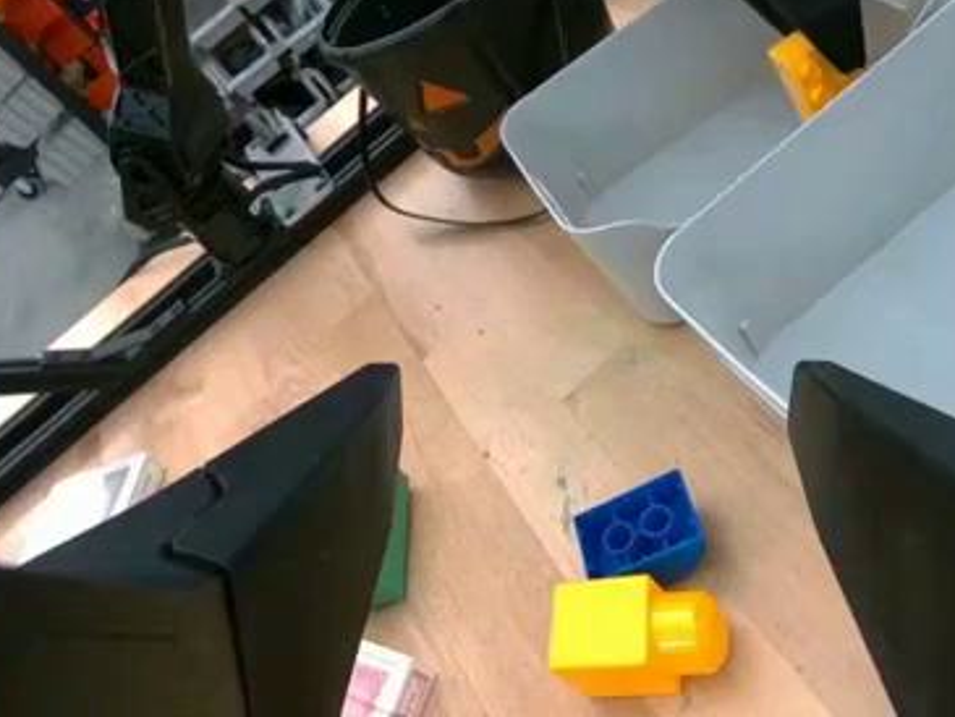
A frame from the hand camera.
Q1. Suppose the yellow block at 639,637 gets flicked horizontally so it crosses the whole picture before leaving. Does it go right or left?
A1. left

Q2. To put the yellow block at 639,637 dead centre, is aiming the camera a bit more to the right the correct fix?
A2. yes

